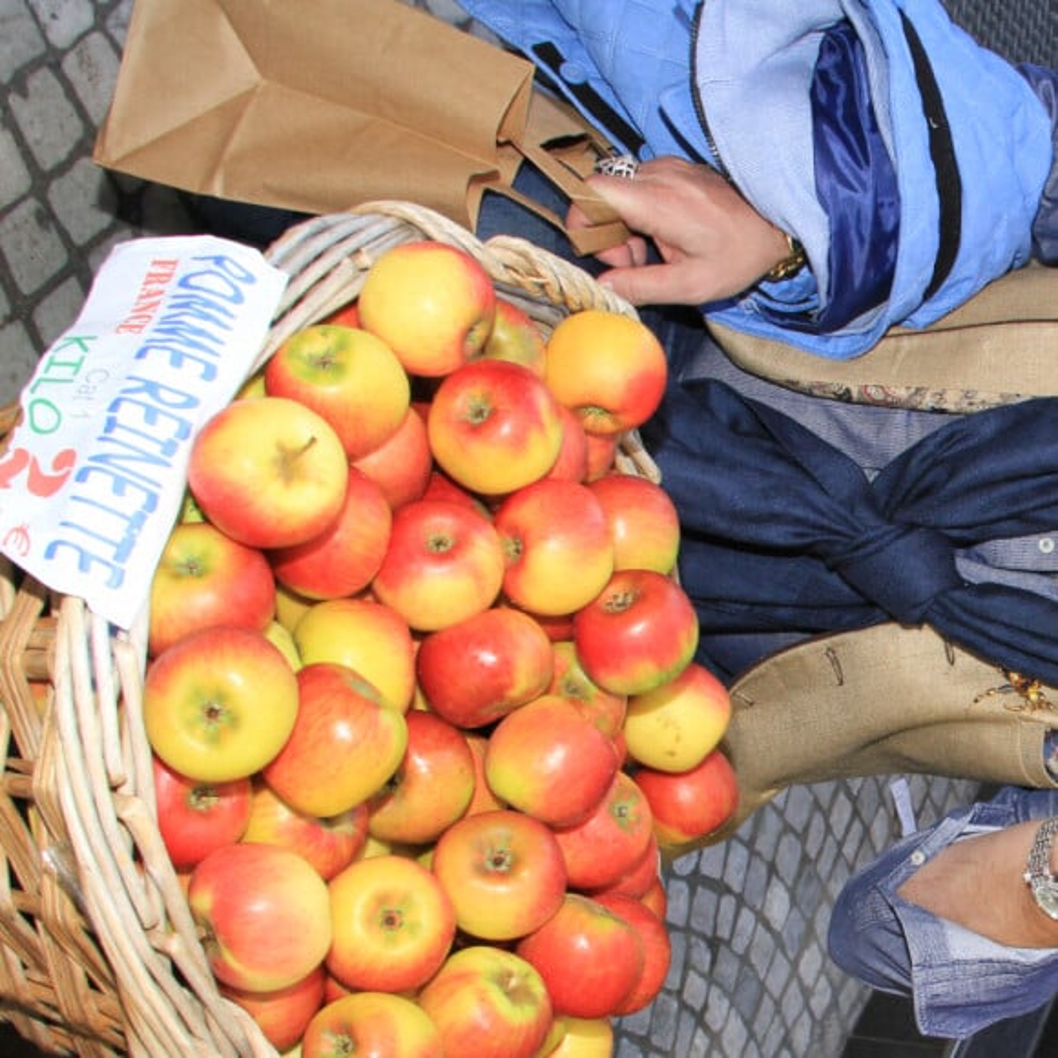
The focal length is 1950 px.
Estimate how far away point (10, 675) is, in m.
0.88
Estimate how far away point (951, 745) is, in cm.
110.5
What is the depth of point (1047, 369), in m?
1.09
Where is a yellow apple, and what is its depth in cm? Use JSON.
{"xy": [429, 305], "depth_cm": 96.8}
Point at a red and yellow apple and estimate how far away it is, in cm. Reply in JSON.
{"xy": [269, 471], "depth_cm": 90.0}
